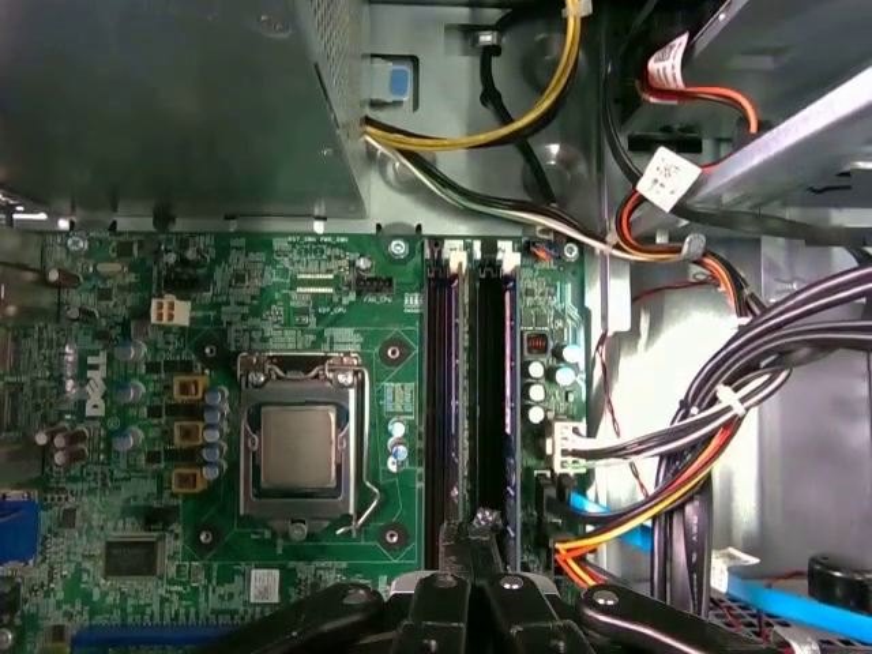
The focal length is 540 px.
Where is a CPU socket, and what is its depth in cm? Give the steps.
Location: (301, 414)
Opposite edges: (302, 353), (305, 522)
Size in pixels = sqrt((305 - 302)**2 + (522 - 353)**2) = 169 px
Actual size ~ 6.7 cm
Depth = focal length * actual size / size in pixels = 540 * 6.7 / 169 = 21.4 cm
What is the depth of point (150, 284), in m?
0.221
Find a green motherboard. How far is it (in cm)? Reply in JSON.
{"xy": [220, 395], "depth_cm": 21.3}
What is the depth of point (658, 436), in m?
0.178
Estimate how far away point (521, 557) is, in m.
0.214
